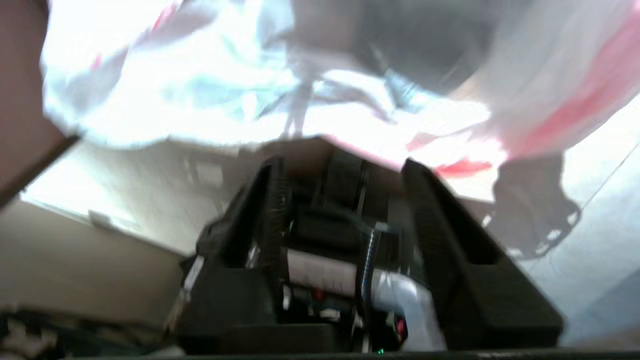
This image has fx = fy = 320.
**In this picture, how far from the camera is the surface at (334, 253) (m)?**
about 0.43 m

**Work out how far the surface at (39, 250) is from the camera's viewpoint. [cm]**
about 105 cm

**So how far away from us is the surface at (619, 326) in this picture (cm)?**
about 81 cm

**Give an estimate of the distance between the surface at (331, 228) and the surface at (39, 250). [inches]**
about 44 in

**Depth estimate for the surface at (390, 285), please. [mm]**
about 421 mm

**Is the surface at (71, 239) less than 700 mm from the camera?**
no

